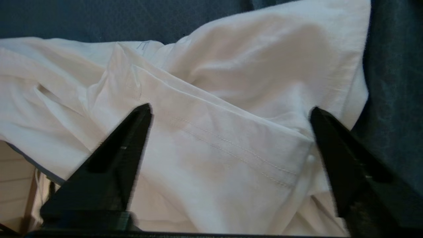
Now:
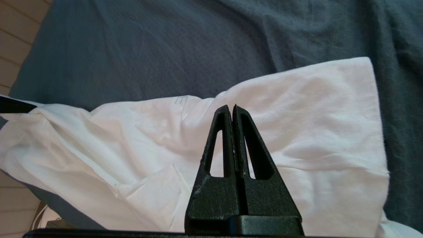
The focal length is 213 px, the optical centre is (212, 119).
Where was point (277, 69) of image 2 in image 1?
[253, 6]
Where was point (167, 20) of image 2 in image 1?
out of view
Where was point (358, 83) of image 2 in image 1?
[348, 24]
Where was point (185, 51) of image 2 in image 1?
out of view
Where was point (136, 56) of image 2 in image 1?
out of view
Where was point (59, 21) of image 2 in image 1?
out of view
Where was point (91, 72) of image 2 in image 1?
[46, 13]
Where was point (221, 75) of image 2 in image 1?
[189, 16]
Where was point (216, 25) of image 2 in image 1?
out of view
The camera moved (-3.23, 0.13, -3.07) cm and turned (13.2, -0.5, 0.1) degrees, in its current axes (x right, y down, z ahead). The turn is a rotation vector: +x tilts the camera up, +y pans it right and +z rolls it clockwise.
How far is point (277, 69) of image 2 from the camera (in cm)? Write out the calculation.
In image 1: (253, 6)
Lens distortion: small
With the camera's turn undone = (253, 6) rotated by (-13.2, 0.5, -0.1) degrees = (251, 63)
Shift in x = 251 − 277 = -26 px
Pixels from centre = 251 − 212 = 39 px
Depth = (focal length × move right − pixels from centre × move ahead) / shift = (213 × (-3.23) − 39 × (-3.07)) / (-26) = (-687.99 − (-119.73)) / (-26) = -568.26 / (-26) = 21.9 cm
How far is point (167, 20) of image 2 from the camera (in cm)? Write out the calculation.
In image 1: out of view, so can't triangulate
Depth ≈ 33.6 cm
